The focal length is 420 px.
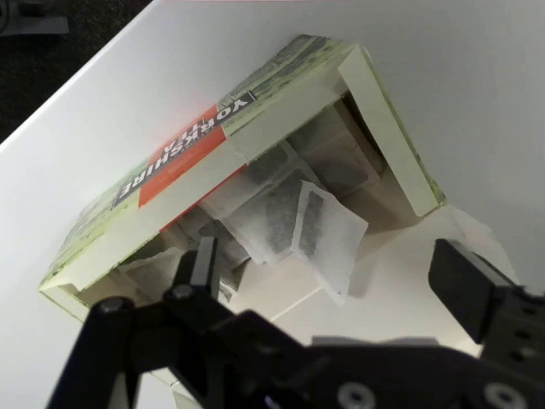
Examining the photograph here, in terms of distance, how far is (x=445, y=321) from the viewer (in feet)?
1.05

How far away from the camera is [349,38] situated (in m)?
0.35

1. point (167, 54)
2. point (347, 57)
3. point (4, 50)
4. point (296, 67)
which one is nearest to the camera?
point (347, 57)

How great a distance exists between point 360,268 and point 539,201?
0.29 metres

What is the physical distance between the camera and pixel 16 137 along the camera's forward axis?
0.34 metres

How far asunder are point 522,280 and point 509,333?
1.613ft

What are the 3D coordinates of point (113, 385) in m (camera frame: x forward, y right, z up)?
(0.084, -0.033, -0.037)

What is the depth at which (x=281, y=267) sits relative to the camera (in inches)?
13.59

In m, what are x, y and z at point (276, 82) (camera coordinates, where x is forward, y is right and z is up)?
(0.271, 0.002, 0.079)

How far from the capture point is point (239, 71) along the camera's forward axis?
13.75 inches

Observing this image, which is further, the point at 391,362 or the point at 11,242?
the point at 11,242

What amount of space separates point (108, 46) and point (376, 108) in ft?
0.71

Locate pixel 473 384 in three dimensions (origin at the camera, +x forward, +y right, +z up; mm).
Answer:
(78, 37, -33)

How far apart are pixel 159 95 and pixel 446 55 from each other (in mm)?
254

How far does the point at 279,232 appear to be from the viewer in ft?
1.10

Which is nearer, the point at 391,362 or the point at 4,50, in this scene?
the point at 391,362

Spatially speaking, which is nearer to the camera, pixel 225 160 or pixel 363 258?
pixel 225 160

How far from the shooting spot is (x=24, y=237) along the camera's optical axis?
0.38 m

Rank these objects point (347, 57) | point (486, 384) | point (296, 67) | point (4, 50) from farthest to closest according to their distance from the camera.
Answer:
point (4, 50)
point (296, 67)
point (347, 57)
point (486, 384)

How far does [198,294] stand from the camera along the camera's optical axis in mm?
118

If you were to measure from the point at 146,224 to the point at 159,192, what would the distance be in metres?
0.02

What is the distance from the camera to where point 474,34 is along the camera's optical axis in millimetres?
376

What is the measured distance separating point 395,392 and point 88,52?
1.23 m
